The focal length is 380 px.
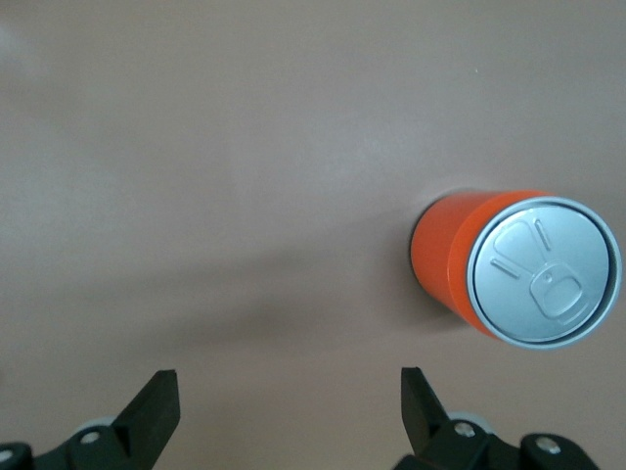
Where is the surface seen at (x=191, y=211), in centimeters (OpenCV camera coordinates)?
(-19.5, -3.8, 59.3)

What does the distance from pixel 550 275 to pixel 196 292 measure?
0.491 meters

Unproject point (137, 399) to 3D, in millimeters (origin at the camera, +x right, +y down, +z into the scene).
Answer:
(-77, 70, 162)

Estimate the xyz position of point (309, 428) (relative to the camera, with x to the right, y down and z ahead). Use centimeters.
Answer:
(-1.0, 32.2, 63.3)

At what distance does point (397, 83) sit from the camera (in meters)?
0.572

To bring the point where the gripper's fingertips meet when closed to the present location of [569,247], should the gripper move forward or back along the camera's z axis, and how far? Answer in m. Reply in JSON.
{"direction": "forward", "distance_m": 0.236}

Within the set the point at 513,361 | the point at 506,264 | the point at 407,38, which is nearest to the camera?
the point at 506,264

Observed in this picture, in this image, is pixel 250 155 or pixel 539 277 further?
pixel 250 155

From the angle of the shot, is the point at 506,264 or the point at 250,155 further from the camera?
the point at 250,155

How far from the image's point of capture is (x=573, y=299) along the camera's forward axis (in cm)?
40.8

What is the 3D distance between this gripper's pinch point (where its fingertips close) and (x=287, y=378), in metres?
0.493

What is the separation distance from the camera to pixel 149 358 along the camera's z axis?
0.619 m

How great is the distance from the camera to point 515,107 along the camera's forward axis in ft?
1.891

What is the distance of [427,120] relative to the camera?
1.897 ft

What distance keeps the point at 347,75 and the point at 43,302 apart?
0.602 metres

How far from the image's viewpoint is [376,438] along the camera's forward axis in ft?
2.084

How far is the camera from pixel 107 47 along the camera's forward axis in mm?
565

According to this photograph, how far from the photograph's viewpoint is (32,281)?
603 mm

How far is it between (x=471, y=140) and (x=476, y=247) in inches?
9.93

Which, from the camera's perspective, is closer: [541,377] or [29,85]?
[29,85]

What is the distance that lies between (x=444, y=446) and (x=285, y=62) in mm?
573

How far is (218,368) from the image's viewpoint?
621mm

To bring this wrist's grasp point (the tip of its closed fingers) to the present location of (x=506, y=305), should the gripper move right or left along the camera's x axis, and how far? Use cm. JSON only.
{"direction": "right", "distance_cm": 21.6}

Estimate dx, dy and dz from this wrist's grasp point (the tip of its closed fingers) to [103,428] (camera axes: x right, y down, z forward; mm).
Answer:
(-51, -4, -55)

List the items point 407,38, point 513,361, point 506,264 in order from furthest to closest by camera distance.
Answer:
point 513,361 → point 407,38 → point 506,264

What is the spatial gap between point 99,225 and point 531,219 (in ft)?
1.979

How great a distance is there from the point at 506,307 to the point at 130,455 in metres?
0.403
